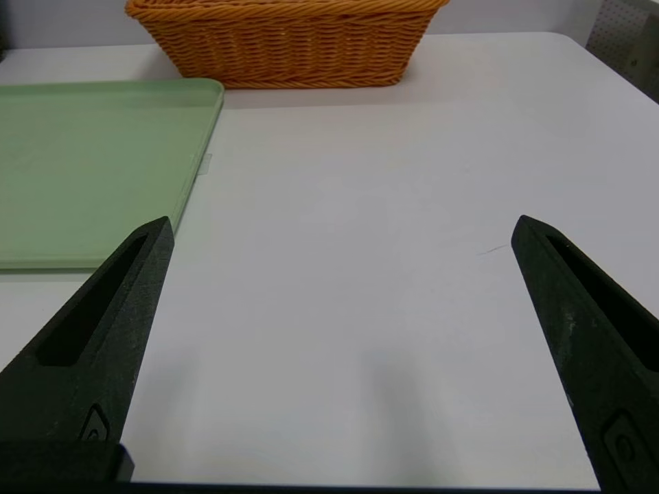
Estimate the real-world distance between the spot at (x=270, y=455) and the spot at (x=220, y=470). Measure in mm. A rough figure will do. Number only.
21

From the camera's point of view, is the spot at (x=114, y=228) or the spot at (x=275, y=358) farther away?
spot at (x=114, y=228)

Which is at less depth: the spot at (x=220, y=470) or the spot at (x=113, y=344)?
spot at (x=113, y=344)

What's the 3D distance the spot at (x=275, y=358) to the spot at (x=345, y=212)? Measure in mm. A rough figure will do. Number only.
122

